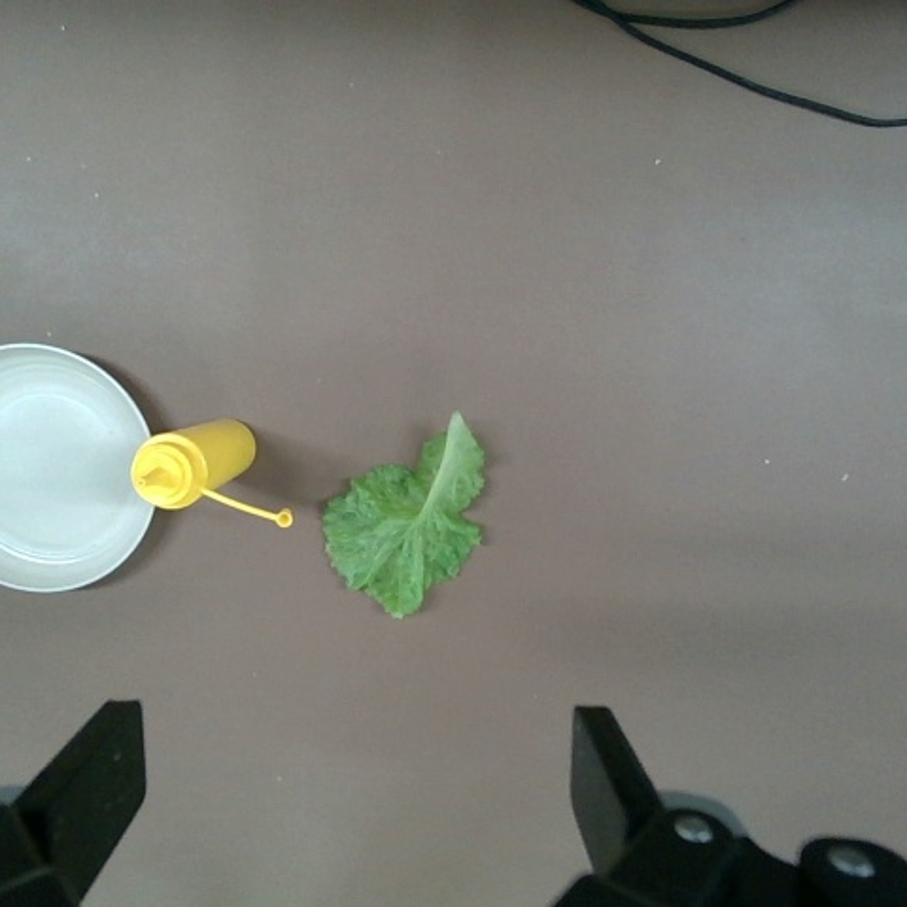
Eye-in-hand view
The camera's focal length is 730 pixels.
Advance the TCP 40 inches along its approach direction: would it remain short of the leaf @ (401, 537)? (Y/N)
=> N.
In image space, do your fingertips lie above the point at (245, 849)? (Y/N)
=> Y.
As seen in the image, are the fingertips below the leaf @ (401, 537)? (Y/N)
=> Y.
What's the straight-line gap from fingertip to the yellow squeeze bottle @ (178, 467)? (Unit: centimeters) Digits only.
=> 30.9
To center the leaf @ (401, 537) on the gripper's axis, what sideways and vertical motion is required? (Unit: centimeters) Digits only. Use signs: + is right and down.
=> [0.6, 5.3]
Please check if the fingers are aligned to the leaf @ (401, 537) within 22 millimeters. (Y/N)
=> N.
